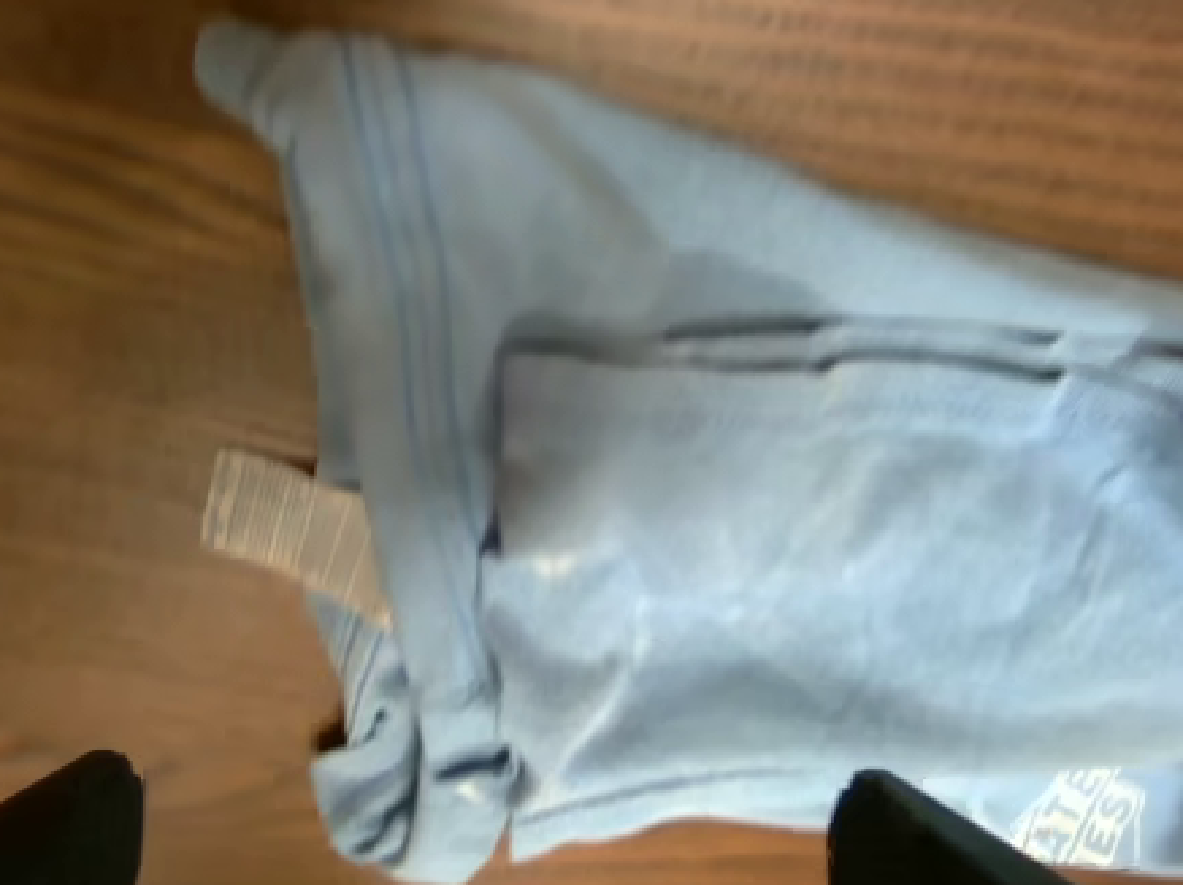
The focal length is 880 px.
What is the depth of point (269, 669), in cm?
22.2
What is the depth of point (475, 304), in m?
0.173
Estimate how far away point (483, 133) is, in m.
0.156
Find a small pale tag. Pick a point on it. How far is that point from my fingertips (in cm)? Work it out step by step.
Where the fingertips would meet: pixel (483, 800), depth ≈ 9.5 cm
Small pale tag: pixel (288, 515), depth ≈ 19.8 cm
Forward = object depth - fingertip depth = 19.8 - 9.5 = 10.3 cm
Right of the fingertips ≈ -4.5 cm
Down from the fingertips ≈ -2.8 cm
Total distance = √(forward² + right² + down²) = √(10.3² + (-4.5)² + (-2.8)²) = 11.6 cm
